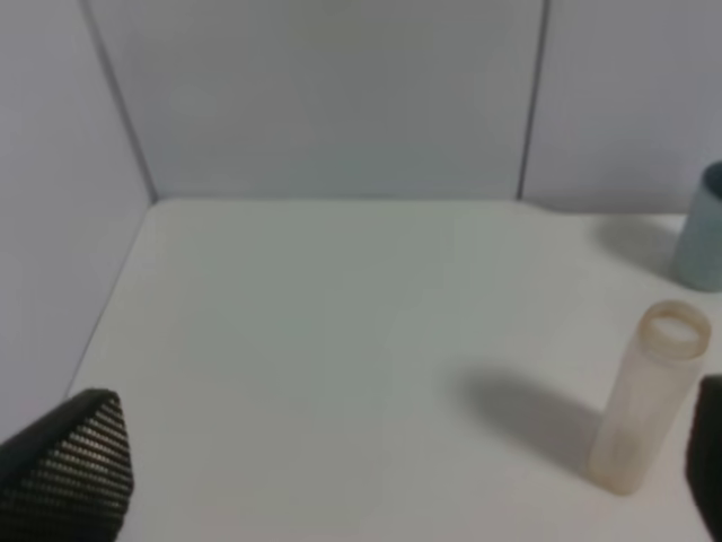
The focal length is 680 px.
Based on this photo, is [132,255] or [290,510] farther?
[132,255]

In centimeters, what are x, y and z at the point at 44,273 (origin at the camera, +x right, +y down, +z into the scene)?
(-26.7, 0.6, 58.7)

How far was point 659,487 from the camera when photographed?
515 millimetres

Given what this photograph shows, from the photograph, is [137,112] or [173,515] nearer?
[173,515]

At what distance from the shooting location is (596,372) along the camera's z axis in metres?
0.60

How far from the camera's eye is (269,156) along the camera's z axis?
790 millimetres

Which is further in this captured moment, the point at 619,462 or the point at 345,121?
the point at 345,121

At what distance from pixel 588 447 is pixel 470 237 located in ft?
0.93

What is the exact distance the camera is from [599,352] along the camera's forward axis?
2.036 ft

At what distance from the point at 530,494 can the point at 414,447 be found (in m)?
0.09

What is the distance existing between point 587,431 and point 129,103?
0.57m

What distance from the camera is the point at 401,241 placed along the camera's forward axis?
2.489 ft

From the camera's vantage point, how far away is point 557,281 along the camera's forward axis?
697 mm

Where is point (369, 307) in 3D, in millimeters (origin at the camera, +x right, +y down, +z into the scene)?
(10, 40, 678)

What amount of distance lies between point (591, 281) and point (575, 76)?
0.21 m

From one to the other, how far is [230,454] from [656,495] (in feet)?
1.06

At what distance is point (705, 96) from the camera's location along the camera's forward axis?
0.69 m

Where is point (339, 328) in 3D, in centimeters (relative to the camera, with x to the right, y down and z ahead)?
(-2.0, 5.8, 65.8)

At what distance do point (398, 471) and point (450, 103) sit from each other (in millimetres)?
388

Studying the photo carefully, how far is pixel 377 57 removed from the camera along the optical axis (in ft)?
2.29

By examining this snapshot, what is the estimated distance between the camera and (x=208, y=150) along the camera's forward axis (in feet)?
2.60
